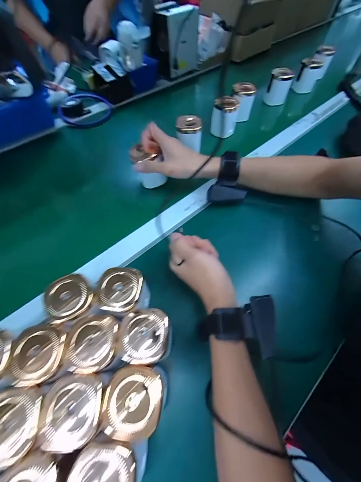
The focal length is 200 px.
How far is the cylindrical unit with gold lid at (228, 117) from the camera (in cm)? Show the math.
Edge pixels: (231, 96), (223, 138)
True size ≈ 10.5 cm
Size in the image = √((231 - 223)² + (138 - 96)²) = 43 px
Depth = focal length · true size / size in the image = 200 · 10.5 / 43 = 48.8 cm
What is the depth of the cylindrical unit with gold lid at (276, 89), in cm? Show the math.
Edge pixels: (285, 67), (272, 106)
True size ≈ 12.0 cm
Size in the image = √((285 - 272)² + (106 - 67)²) = 41 px
Depth = focal length · true size / size in the image = 200 · 12.0 / 41 = 58.5 cm
